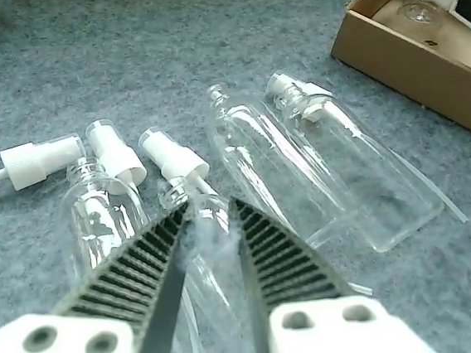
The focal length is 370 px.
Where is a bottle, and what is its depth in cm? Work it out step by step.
Location: (398, 203)
Opposite edges: (285, 75), (413, 230)
Size in pixels = √((413 - 285)² + (230 - 75)²) = 201 px
Real size ≈ 12.7 cm
Distance from the camera = focal length · real size / size in pixels = 370 · 12.7 / 201 = 23.4 cm
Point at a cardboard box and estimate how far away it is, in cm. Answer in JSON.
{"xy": [439, 74], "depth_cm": 25.8}
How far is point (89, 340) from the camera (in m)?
0.07
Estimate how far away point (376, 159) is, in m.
0.25
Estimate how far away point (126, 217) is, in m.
0.18
